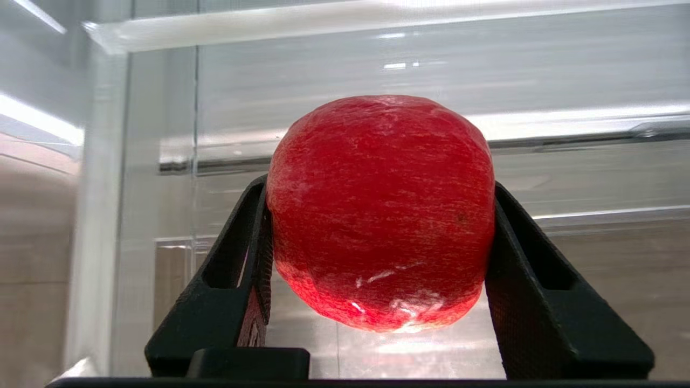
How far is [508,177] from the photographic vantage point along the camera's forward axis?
28.8cm

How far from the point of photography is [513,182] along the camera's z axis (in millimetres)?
286

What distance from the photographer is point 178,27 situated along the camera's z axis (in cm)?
19.8
